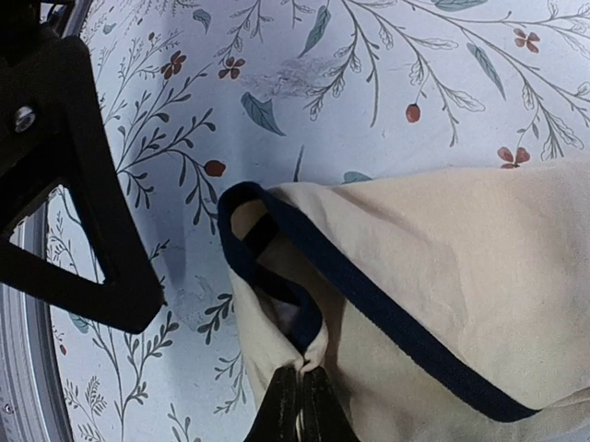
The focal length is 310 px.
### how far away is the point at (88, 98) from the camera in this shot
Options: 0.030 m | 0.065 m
0.065 m

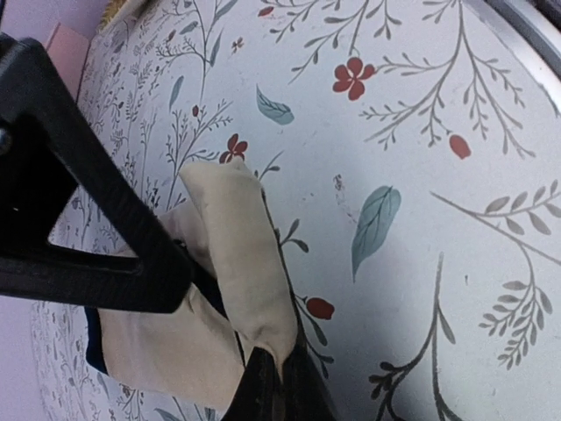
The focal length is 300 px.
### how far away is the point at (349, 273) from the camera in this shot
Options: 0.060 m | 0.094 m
0.094 m

